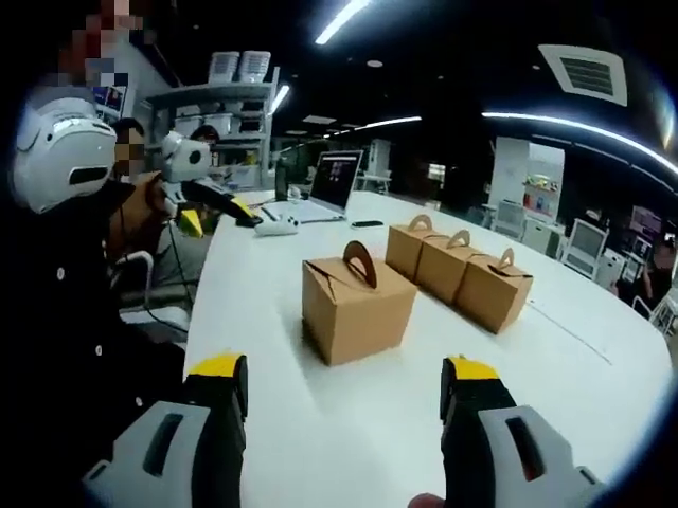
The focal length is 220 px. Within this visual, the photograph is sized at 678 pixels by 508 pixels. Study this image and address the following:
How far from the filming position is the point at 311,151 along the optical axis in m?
5.172

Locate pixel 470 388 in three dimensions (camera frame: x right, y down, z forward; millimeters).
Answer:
(52, 55, 68)

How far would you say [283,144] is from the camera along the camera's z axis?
17.336 feet

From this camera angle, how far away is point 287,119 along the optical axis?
16.251ft

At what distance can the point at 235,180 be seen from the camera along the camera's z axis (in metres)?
1.969

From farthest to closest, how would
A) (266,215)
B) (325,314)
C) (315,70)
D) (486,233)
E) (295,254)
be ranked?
(315,70) > (486,233) > (266,215) > (295,254) > (325,314)

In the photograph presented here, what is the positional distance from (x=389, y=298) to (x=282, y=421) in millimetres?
154

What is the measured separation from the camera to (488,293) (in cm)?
27.5

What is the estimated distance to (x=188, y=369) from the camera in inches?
6.88

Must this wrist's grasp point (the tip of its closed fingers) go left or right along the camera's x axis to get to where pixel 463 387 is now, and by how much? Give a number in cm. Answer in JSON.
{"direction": "right", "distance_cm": 3.8}

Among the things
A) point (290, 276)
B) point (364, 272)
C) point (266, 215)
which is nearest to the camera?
point (364, 272)

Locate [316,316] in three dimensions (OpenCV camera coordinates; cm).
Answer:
(-2.9, 6.6, 23.4)

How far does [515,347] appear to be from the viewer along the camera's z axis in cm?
23.3

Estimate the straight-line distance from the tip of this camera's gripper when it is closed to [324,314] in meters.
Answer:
0.089

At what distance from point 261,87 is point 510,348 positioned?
8.353ft

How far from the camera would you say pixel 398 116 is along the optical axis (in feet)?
14.649

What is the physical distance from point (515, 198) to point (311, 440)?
5251mm

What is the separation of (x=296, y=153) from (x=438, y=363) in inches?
223.91

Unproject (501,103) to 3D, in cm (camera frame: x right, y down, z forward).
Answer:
(270.7, -261.5, 242.2)

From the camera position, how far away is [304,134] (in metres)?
5.306

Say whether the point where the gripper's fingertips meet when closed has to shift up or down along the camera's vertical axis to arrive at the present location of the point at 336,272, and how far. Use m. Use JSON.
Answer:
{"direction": "up", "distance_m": 0.037}

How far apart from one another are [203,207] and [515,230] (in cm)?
334.4

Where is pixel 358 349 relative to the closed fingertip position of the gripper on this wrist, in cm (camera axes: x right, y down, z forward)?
(0.5, 4.5, 9.5)

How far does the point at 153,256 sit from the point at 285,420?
0.855 m

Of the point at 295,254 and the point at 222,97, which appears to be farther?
the point at 222,97

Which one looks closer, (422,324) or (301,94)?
(422,324)

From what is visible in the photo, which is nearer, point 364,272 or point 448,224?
point 364,272
